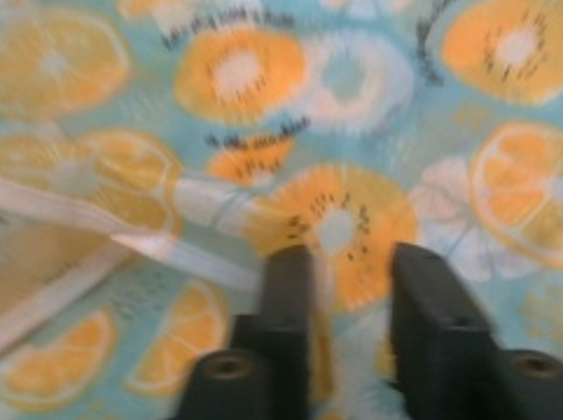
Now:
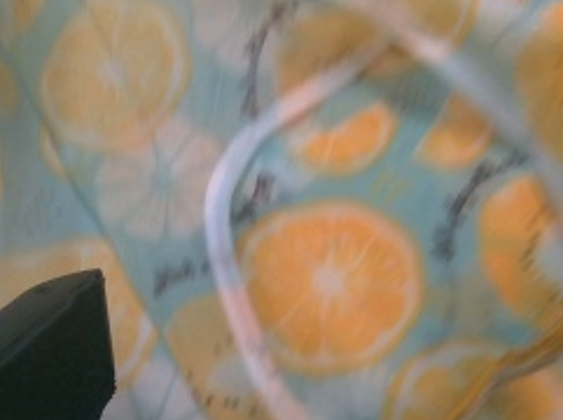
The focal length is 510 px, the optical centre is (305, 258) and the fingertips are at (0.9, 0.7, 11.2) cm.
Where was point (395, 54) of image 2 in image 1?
[134, 259]
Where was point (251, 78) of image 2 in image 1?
out of view
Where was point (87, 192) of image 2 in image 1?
out of view
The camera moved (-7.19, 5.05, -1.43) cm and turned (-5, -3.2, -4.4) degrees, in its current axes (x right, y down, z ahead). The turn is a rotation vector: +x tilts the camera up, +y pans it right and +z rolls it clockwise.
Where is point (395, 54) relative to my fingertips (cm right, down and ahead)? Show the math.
In image 1: (134, 259)
Lens distortion: small
With the camera's turn undone = (134, 259) rotated by (5, 3.2, 4.4) degrees = (167, 203)
Parallax in x = 167 - 395 = -228 px
Pixels from centre = 167 - 305 = -138 px
Depth = (focal length · move right - pixels from centre · move ahead) / parallax = (510 · (-7.19) - (-138) · (-1.43)) / (-228) = (-3666.9 - 197.34) / (-228) = -3864.24 / (-228) = 16.9 cm
Right of the camera = (x - centre x) · depth / focal length = (395 - 305) · 16.9 / 510 = 3.0 cm
Down from the camera = (y - centre y) · depth / focal length = (54 - 258) · 16.9 / 510 = -6.8 cm
Offset = (right, down, depth) - fingertips = (3.0, -6.8, 16.9) - (0.9, 0.7, 11.2) = (2.1, -7.5, 5.7) cm
Would the fingertips close on that exact spot? no
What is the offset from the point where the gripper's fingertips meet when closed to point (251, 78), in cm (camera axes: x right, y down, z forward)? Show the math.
In image 1: out of view, so can't triangulate
Depth by eye ≈ 17.5 cm
Right of the camera = (x - centre x) · depth / focal length = (251 - 305) · 17.5 / 510 = -1.9 cm
Down from the camera = (y - centre y) · depth / focal length = (78 - 258) · 17.5 / 510 = -6.2 cm
Offset = (right, down, depth) - fingertips = (-1.9, -6.2, 17.5) - (0.9, 0.7, 11.2) = (-2.8, -6.9, 6.3) cm
Would the fingertips close on that exact spot? no
